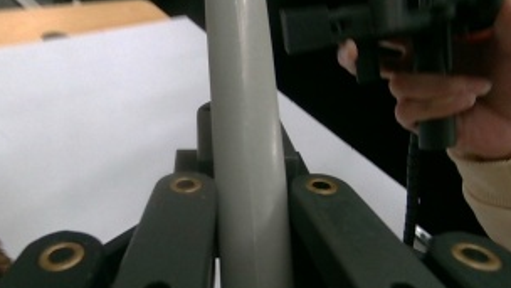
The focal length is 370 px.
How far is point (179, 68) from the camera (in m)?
0.55
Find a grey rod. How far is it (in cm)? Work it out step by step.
Pixel: (249, 174)
Edges: (216, 166), (283, 162)
Apparent span = √((283 - 216)² + (166 - 162)²) = 67 px
Real span ≈ 1.6 cm
Depth = focal length × real span / apparent span = 370 × 1.6 / 67 = 8.8 cm
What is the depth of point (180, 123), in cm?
45.9
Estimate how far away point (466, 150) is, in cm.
27.1
